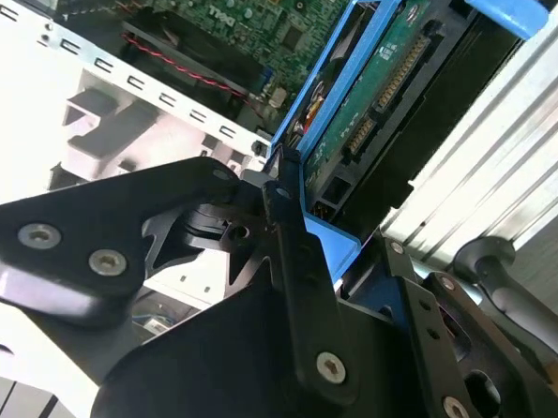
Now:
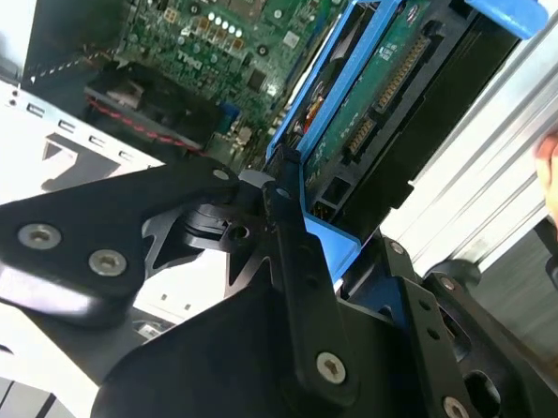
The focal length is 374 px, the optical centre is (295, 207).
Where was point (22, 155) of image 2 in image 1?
[40, 124]
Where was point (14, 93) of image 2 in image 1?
[47, 26]
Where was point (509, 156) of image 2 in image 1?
[552, 123]
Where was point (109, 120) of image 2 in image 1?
[149, 59]
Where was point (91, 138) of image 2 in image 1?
[130, 78]
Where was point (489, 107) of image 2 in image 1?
[534, 69]
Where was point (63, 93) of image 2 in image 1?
[97, 33]
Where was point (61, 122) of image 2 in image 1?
[98, 60]
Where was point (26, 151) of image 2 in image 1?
[44, 120]
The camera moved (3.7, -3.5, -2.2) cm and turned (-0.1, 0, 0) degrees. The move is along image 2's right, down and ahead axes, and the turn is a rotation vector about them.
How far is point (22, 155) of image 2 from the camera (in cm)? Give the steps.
Match in image 1: (40, 124)
Lens distortion: small
Corrected for the turn = (40, 124) rotated by (0.1, 0, 0) degrees = (40, 123)
Parallax in y = 123 - 155 = -32 px
Pixels from centre = 123 - 207 = -84 px
Depth = (focal length * move down - pixels from centre * move ahead) / parallax = (374 * (-3.5) - (-84) * (-2.2)) / (-32) = (-1309 - 184.8) / (-32) = -1493.8 / (-32) = 46.7 cm
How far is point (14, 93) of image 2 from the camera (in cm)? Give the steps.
Match in image 1: (47, 26)
Lens distortion: small
Corrected for the turn = (47, 26) rotated by (0.1, 0, 0) degrees = (47, 25)
Parallax in y = 25 - 93 = -68 px
Pixels from centre = 25 - 207 = -182 px
Depth = (focal length * move down - pixels from centre * move ahead) / parallax = (374 * (-3.5) - (-182) * (-2.2)) / (-68) = (-1309 - 400.4) / (-68) = -1709.4 / (-68) = 25.1 cm
